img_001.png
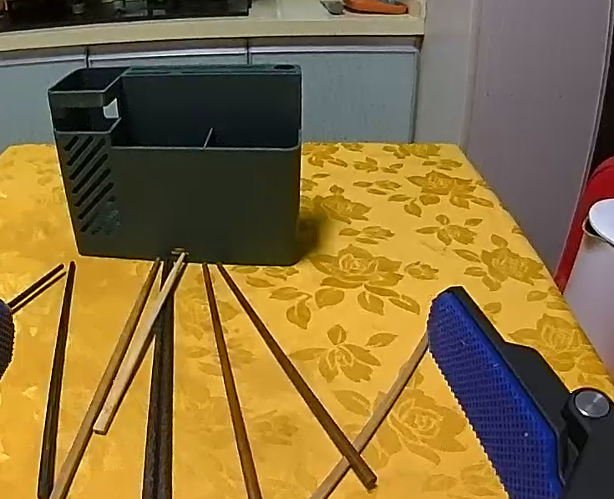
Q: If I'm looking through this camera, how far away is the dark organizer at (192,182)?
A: roughly 16.1in
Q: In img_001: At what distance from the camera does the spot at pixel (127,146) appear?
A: roughly 16.9in
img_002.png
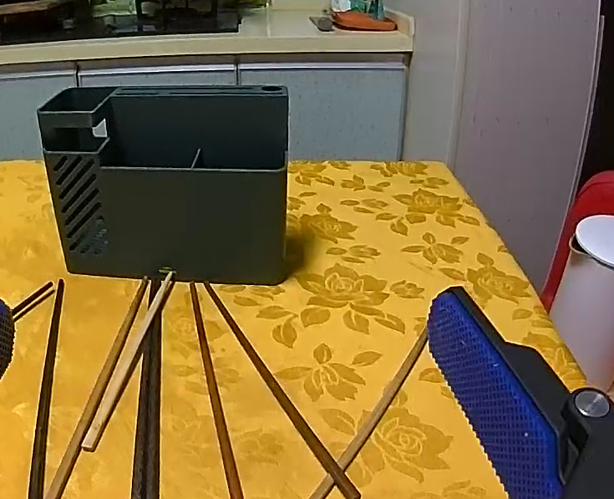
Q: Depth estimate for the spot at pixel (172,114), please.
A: roughly 16.3in
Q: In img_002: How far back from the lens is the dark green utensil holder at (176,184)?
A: roughly 15.9in
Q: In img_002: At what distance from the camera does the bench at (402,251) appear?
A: roughly 20.3in
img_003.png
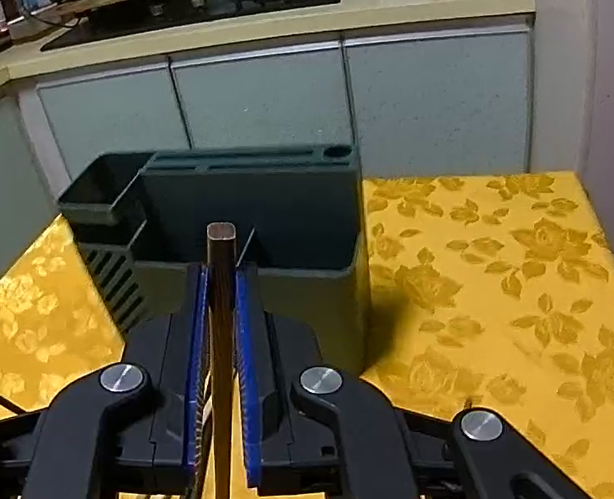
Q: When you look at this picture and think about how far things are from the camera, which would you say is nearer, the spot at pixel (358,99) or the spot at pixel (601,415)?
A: the spot at pixel (601,415)
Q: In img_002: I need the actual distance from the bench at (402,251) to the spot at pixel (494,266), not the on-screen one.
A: roughly 3.8in
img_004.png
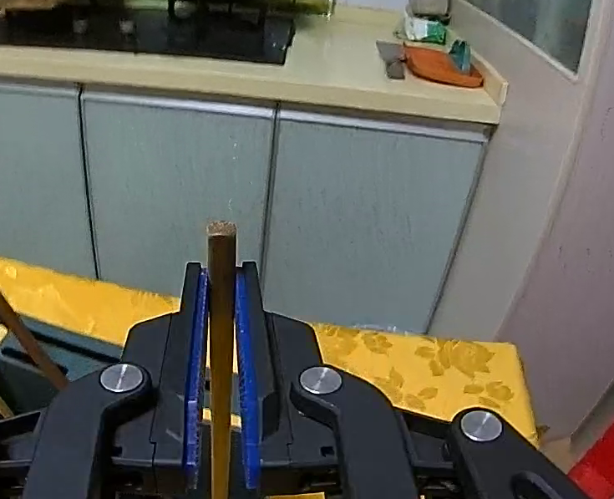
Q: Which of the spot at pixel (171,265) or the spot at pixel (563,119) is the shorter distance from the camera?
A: the spot at pixel (563,119)
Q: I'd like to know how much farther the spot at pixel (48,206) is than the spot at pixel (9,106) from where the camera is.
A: roughly 5.4in
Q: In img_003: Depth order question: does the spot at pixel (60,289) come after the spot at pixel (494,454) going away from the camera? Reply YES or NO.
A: YES
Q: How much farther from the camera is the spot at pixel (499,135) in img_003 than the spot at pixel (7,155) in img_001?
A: 14.6in
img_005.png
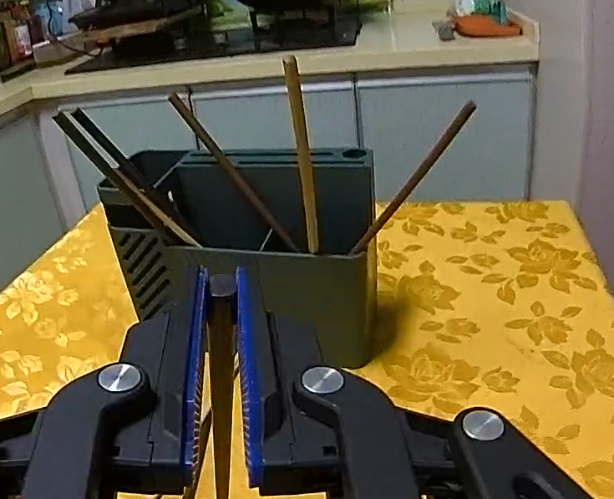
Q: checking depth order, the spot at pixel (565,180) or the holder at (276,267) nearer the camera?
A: the holder at (276,267)
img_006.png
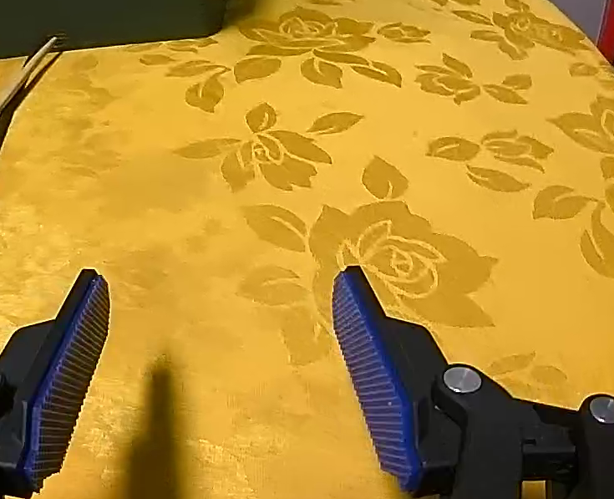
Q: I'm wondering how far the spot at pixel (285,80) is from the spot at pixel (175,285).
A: roughly 5.1in
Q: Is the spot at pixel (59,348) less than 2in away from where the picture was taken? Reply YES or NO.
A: NO
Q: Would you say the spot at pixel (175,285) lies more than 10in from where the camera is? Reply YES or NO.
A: NO
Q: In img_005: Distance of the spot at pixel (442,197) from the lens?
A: roughly 43.9in
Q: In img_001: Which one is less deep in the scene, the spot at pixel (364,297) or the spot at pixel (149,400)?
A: the spot at pixel (149,400)
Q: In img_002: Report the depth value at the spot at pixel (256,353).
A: roughly 15.1in
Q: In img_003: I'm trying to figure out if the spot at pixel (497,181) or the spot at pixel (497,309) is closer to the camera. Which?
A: the spot at pixel (497,309)
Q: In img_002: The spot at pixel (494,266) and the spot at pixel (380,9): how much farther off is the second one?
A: roughly 23.7in
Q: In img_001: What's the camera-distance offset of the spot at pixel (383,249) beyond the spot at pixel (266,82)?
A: roughly 3.1in
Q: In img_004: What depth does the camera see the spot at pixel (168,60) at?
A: roughly 32.7in
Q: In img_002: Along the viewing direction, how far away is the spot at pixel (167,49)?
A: roughly 39.5in
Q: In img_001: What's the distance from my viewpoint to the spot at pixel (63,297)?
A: roughly 15.6in
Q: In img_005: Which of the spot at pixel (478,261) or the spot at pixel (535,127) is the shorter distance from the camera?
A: the spot at pixel (478,261)
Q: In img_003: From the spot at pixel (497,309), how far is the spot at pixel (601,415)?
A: roughly 5.3in
